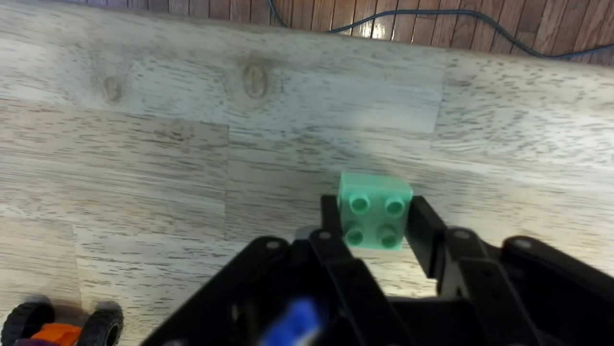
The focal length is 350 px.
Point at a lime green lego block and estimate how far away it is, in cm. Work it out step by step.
Position in the image: (375, 222)
Edges: (368, 248), (377, 175)
Span in the image = √((377 - 368)² + (248 - 175)²) = 74 px
Real span ≈ 3.4 cm
Depth = focal length · real span / span in the image = 350 · 3.4 / 74 = 16.1 cm
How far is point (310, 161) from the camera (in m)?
0.171
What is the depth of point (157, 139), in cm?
16.9
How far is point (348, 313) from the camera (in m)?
0.081
